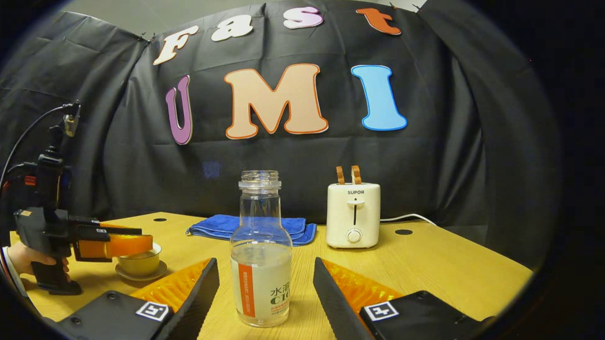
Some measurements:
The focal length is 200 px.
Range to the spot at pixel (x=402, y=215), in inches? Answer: 25.1
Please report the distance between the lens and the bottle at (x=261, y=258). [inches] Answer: 6.0
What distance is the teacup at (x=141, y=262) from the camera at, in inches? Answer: 7.5
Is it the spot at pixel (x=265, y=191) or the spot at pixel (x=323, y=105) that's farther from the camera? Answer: spot at pixel (x=323, y=105)
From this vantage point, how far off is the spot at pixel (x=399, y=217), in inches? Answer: 25.0
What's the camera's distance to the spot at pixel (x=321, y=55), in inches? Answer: 26.0
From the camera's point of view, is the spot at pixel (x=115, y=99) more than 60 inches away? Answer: no
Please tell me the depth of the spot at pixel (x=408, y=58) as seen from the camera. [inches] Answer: 24.4
